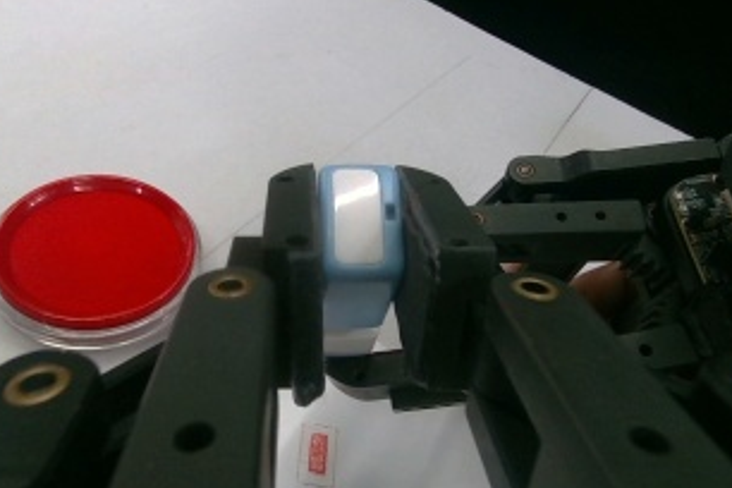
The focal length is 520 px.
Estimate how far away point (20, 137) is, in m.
0.246
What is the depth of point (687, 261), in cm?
12.7
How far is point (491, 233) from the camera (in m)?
0.143
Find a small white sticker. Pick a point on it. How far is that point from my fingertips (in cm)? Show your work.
Where the fingertips would meet: pixel (341, 238), depth ≈ 10.8 cm
Small white sticker: pixel (316, 462), depth ≈ 18.4 cm
Ahead = object depth - fingertip depth = 18.4 - 10.8 = 7.6 cm
Right of the fingertips ≈ -0.5 cm
Down from the fingertips ≈ 7.6 cm
Total distance = √(ahead² + right² + down²) = √(7.6² + (-0.5)² + 7.6²) = 10.8 cm
